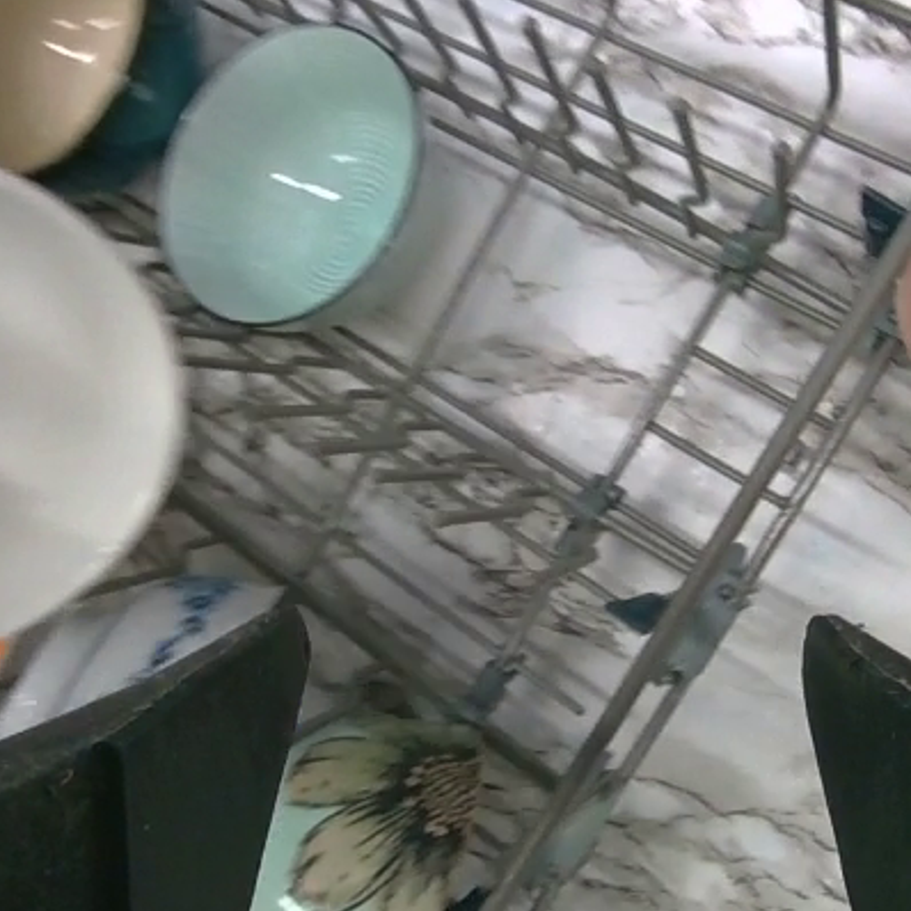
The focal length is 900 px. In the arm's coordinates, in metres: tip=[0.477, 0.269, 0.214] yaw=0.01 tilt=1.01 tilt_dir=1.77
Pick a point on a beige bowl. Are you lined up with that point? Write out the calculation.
Beige bowl: pixel (14, 53)
Going straight down, the gripper lands at: (654, 629)
Offset right in the picture ≈ -0.256 m
Offset up in the picture ≈ 0.226 m
Picture right, in the arm's axes = (cos(yaw), sin(yaw)) = (cos(0.01), sin(0.01)) = (1.000, 0.010)
Picture up, in the arm's axes = (-sin(yaw), cos(yaw)) = (-0.010, 1.000)
Move = offset right · picture right + offset up · picture up = -0.256 · (1.000, 0.010) + 0.226 · (-0.010, 1.000) = (-0.258, 0.223) m
Target = tip + move = (0.477, 0.269) + (-0.258, 0.223) = (0.219, 0.492) m
Distance to move = √((-0.258)² + 0.223²) = 0.341 m
Lined up (within 0.02 m)? 0.341 ≥ 0.02, so no
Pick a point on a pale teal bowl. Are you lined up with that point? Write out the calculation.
Pale teal bowl: pixel (294, 159)
Going straight down, the gripper lands at: (654, 629)
Offset right in the picture ≈ -0.154 m
Offset up in the picture ≈ 0.184 m
Picture right, in the arm's axes = (cos(yaw), sin(yaw)) = (cos(0.01), sin(0.01)) = (1.000, 0.010)
Picture up, in the arm's axes = (-sin(yaw), cos(yaw)) = (-0.010, 1.000)
Move = offset right · picture right + offset up · picture up = -0.154 · (1.000, 0.010) + 0.184 · (-0.010, 1.000) = (-0.156, 0.182) m
Target = tip + move = (0.477, 0.269) + (-0.156, 0.182) = (0.321, 0.451) m
Distance to move = √((-0.156)² + 0.182²) = 0.240 m
Lined up (within 0.02 m)? 0.240 ≥ 0.02, so no
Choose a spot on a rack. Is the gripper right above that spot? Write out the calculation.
Rack: pixel (360, 468)
Going straight down, the gripper lands at: (654, 629)
Offset right in the picture ≈ -0.150 m
Offset up in the picture ≈ 0.068 m
Picture right, in the arm's axes = (cos(yaw), sin(yaw)) = (cos(0.01), sin(0.01)) = (1.000, 0.010)
Picture up, in the arm's axes = (-sin(yaw), cos(yaw)) = (-0.010, 1.000)
Move = offset right · picture right + offset up · picture up = -0.150 · (1.000, 0.010) + 0.068 · (-0.010, 1.000) = (-0.151, 0.067) m
Target = tip + move = (0.477, 0.269) + (-0.151, 0.067) = (0.326, 0.336) m
Distance to move = √((-0.151)² + 0.067²) = 0.165 m
Lined up (within 0.02 m)? 0.165 ≥ 0.02, so no
